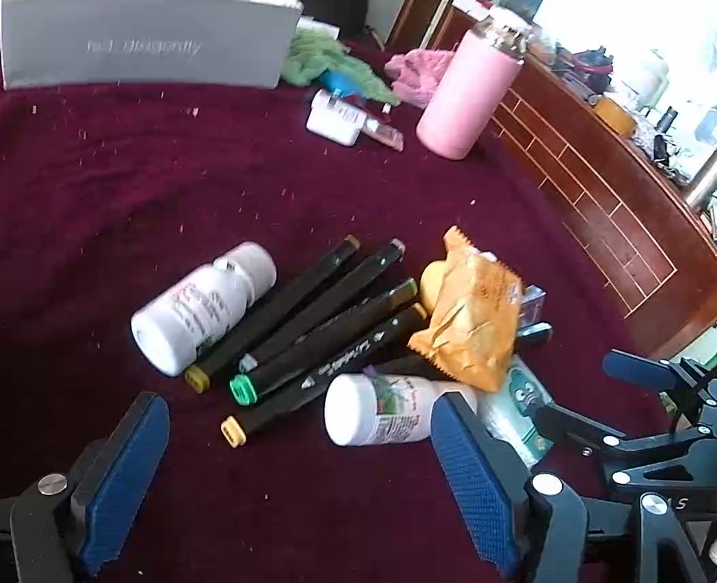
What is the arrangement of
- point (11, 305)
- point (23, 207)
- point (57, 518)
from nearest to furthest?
point (57, 518)
point (11, 305)
point (23, 207)

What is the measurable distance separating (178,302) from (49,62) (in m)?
0.296

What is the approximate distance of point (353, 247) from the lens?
0.894ft

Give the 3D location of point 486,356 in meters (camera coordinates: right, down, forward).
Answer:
(0.072, 0.035, 0.222)

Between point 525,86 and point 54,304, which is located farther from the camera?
point 525,86

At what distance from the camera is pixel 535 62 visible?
3.033 ft

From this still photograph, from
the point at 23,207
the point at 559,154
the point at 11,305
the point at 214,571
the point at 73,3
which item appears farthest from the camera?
the point at 559,154

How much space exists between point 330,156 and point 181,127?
0.433 ft

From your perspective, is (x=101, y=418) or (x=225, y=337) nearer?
(x=101, y=418)

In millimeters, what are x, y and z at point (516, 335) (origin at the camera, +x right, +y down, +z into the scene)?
(103, 28, 257)

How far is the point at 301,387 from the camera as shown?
7.75 inches

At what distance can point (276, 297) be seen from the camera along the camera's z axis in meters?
0.224

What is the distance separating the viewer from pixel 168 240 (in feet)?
0.762

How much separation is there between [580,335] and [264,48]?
0.405 m

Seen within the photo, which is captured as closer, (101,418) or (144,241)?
(101,418)

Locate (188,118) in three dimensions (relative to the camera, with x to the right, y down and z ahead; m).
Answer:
(-0.142, -0.151, 0.314)

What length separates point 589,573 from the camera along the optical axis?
203mm

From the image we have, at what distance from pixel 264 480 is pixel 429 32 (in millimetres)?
1648

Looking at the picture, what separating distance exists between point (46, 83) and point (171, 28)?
13.0 cm

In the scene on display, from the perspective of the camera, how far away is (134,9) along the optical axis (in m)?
0.259

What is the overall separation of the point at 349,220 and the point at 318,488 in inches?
7.74

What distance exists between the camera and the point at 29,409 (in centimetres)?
14.1

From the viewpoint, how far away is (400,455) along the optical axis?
210 mm
